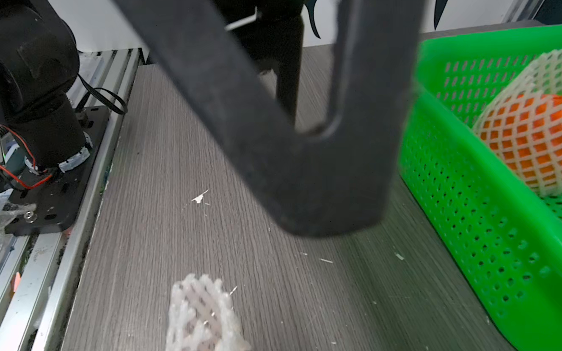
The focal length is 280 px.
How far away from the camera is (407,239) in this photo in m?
0.256

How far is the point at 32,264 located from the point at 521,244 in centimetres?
33.4

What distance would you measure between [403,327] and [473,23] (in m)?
0.670

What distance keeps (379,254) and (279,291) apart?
3.41 inches

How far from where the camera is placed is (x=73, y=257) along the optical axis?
211mm

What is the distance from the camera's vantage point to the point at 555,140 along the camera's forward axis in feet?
0.833

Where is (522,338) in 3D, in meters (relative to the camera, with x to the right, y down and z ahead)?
(0.136, 0.090, 0.188)

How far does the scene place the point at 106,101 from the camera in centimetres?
33.1

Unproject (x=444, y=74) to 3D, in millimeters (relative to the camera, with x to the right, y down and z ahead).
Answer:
(140, -82, 296)

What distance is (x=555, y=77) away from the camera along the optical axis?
10.29 inches

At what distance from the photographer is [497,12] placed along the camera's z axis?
2.216ft

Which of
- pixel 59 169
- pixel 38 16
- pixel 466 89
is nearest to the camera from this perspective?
pixel 38 16

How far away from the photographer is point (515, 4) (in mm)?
664

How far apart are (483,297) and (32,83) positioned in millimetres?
361

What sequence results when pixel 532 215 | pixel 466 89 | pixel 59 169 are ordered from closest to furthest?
pixel 532 215 < pixel 59 169 < pixel 466 89

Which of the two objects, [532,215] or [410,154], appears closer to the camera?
[532,215]

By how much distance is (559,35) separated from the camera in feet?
0.984

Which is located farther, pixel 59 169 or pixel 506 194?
pixel 59 169

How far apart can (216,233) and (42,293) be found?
0.147 metres

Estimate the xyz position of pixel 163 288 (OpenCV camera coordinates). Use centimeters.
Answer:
(-9.1, 8.2, 20.1)

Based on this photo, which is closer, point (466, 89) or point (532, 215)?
point (532, 215)

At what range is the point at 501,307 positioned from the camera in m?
0.196

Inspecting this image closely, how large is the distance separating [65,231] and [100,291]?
7.9 centimetres
